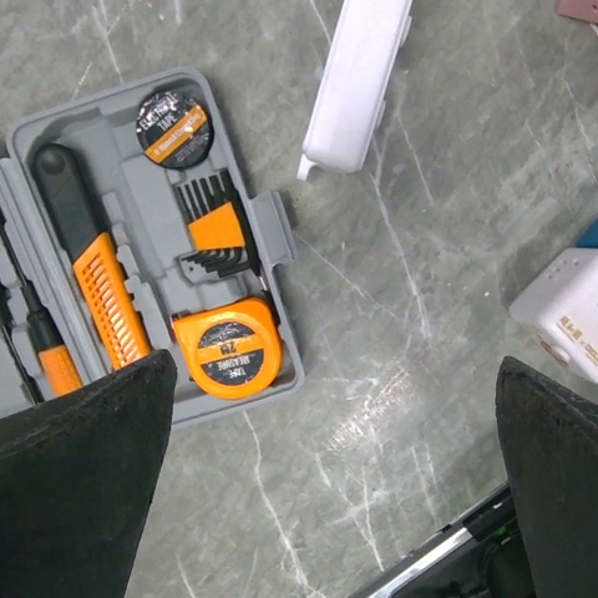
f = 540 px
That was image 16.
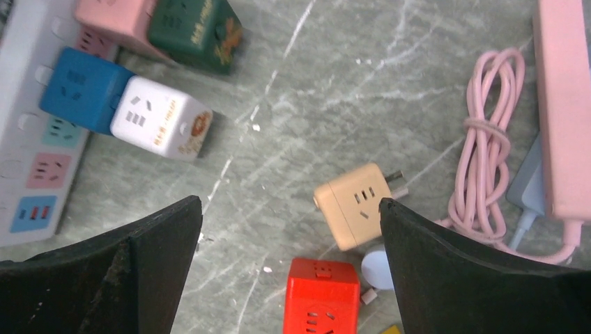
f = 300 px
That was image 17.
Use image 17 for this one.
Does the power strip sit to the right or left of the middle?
Left
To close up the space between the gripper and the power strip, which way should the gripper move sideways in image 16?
Right
